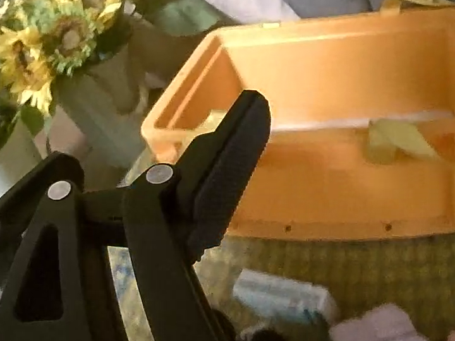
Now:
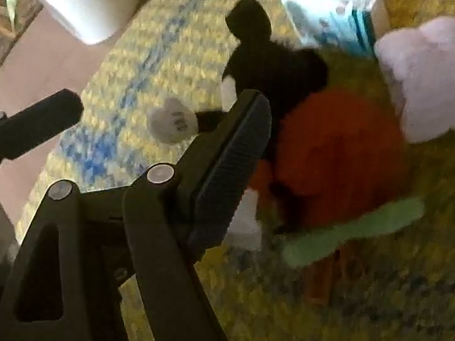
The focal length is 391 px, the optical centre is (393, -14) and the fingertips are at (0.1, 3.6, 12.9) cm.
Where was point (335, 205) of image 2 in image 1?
out of view
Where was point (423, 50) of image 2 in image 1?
out of view
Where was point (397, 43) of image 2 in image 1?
[351, 339]
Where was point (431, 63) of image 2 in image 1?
out of view
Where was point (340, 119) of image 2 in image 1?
out of view
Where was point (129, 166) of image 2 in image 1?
out of view
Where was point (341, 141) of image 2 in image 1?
out of view
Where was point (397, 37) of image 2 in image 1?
[349, 330]
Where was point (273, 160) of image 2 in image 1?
out of view
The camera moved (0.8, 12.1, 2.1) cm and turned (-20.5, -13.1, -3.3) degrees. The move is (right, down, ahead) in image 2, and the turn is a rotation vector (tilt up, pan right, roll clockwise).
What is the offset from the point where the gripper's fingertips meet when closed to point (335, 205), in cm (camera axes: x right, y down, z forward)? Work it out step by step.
Same point in image 1: out of view, so can't triangulate
Estimated depth ≈ 16.3 cm
Right of the camera ≈ -2.8 cm
Down from the camera ≈ 10.4 cm
From the fingertips = (right, down, depth) - fingertips = (-2.8, 10.4, 16.3) - (0.1, 3.6, 12.9) = (-2.9, 6.8, 3.4) cm
Would the fingertips close on that exact spot? no
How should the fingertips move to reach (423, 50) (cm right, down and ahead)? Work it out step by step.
Same point in image 1: out of view, so can't triangulate
Estimated depth ≈ 20.5 cm
Right of the camera = (x - centre x) * depth / focal length = (423 - 393) * 20.5 / 391 = 1.6 cm
Down from the camera = (y - centre y) * depth / focal length = (50 - (-14)) * 20.5 / 391 = 3.4 cm
From the fingertips = (right, down, depth) - fingertips = (1.6, 3.4, 20.5) - (0.1, 3.6, 12.9) = (1.5, -0.2, 7.6) cm
Would the fingertips close on that exact spot? no
